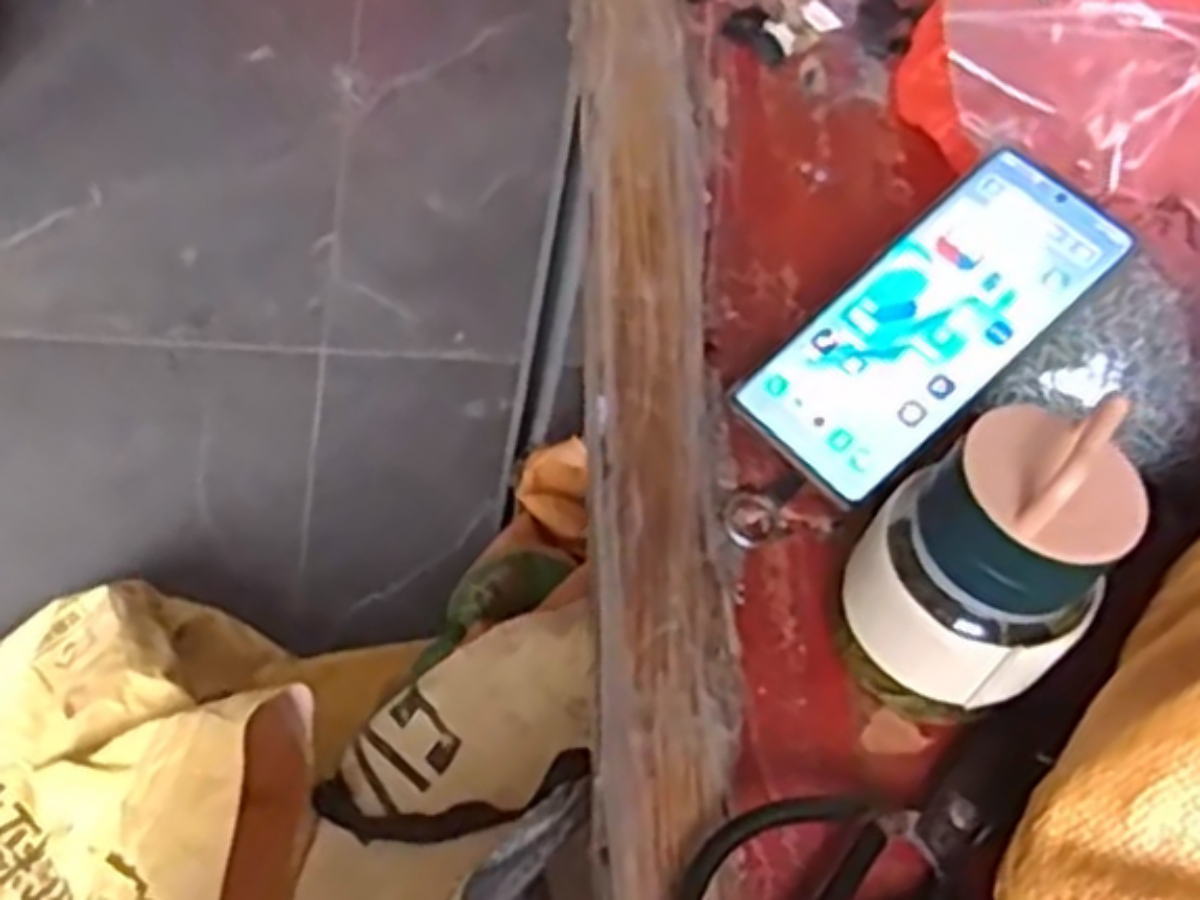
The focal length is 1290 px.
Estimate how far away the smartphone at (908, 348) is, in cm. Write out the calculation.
Edges: (789, 460), (1073, 191)
Real size across the line of sight ≈ 16.4 cm
Size in the image = √((1073 - 789)² + (460 - 191)²) = 391 px
Depth = focal length · real size / size in the image = 1290 · 16.4 / 391 = 54.1 cm
